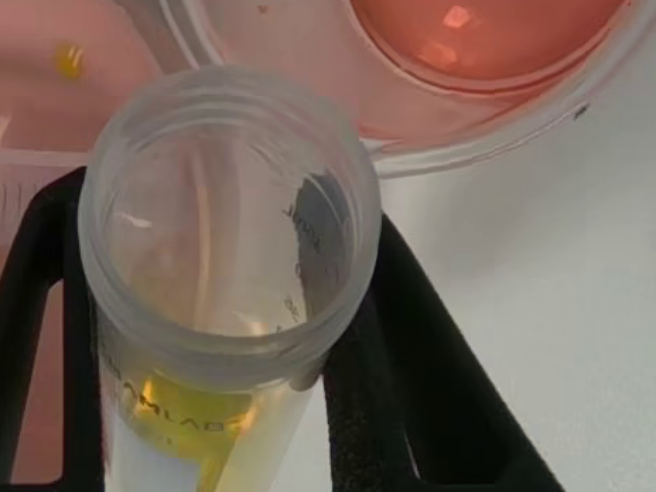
### Compute the depth of the spot at pixel <477, 139> in camera coordinates. [inches]
5.7

### How much deeper does the spot at pixel <238, 140> sit in the image than the spot at pixel <364, 436>, in inches?
0.9

### Is the spot at pixel <212, 53> nearer the camera than the spot at pixel <593, 103> is? (yes/no)
Yes.

### What's the depth of the spot at pixel <45, 171> in this frame, in inches?
9.6

### Distance of the spot at pixel <369, 24> from the lens, in inches?
9.7

